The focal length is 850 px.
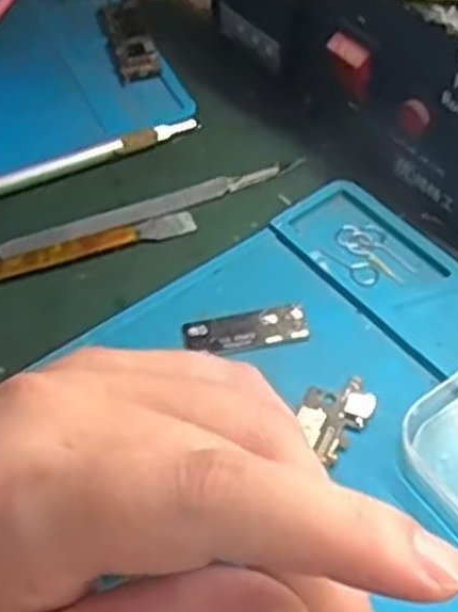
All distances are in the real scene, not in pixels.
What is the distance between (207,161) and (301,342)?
107mm

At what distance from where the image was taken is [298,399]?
28.6 cm

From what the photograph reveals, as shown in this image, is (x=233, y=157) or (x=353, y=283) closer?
(x=353, y=283)

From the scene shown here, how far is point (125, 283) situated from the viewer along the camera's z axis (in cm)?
32.8

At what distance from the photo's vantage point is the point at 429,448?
270 millimetres

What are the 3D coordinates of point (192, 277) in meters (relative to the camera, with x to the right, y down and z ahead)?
(-0.014, -0.010, 0.320)

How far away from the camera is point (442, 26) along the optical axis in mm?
272

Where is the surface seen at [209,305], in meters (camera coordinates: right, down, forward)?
(-0.007, 0.000, 0.314)

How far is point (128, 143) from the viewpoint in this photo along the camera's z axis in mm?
363

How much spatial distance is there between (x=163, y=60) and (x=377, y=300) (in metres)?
0.17

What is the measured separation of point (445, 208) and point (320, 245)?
49 millimetres

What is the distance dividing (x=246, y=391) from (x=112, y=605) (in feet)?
0.18

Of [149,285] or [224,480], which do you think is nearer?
[224,480]

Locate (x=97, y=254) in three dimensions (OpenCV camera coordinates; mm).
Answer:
(-51, -20, 336)

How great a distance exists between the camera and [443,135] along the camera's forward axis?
0.30 m

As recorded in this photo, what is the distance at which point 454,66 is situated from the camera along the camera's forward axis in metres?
0.28

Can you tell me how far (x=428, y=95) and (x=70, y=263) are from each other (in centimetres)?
14.7

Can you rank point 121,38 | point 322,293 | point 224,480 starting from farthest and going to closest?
1. point 121,38
2. point 322,293
3. point 224,480

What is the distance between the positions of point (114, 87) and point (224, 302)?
135 mm

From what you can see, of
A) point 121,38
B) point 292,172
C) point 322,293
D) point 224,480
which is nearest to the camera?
point 224,480

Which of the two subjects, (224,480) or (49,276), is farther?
(49,276)

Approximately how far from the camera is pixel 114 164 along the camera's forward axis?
35.9 centimetres

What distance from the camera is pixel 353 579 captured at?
144 millimetres
